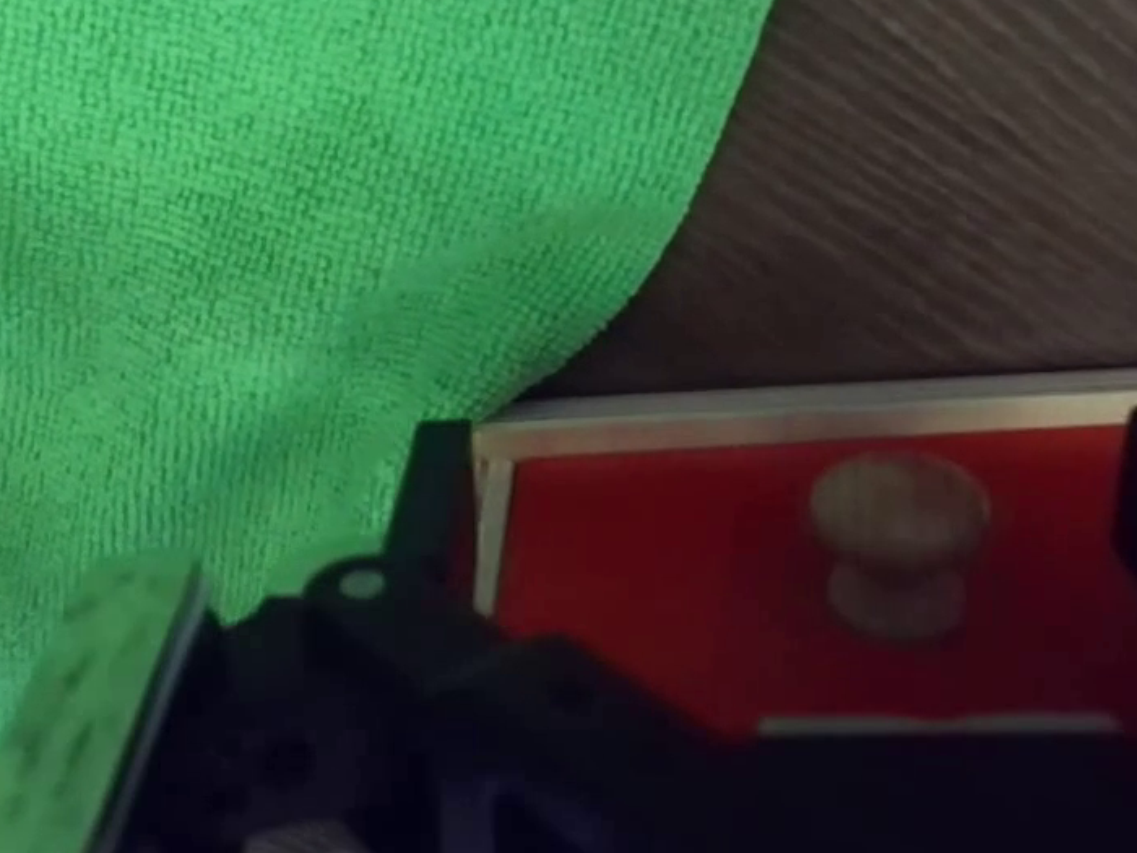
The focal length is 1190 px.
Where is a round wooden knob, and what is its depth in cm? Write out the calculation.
Location: (900, 522)
Edge pixels: (819, 545), (981, 545)
Apparent size = 981 - 819 = 162 px
Real size ≈ 2.3 cm
Distance = focal length × real size / apparent size = 1190 × 2.3 / 162 = 16.9 cm
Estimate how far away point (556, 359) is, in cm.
21.2
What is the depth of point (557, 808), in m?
0.082
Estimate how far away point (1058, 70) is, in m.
0.193
